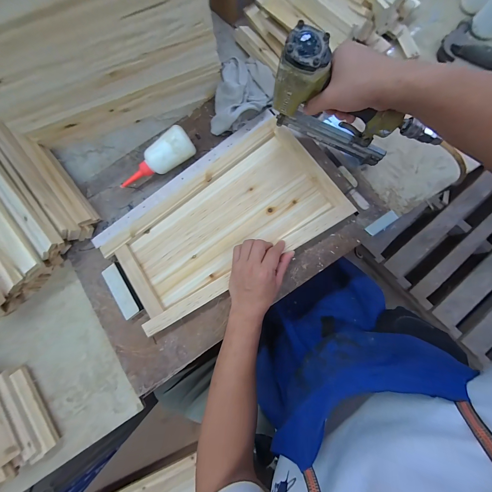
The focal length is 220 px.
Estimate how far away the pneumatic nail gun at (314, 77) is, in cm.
34.1
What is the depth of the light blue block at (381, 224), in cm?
41.7
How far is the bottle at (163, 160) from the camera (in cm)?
44.1
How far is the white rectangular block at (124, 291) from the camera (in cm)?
43.1
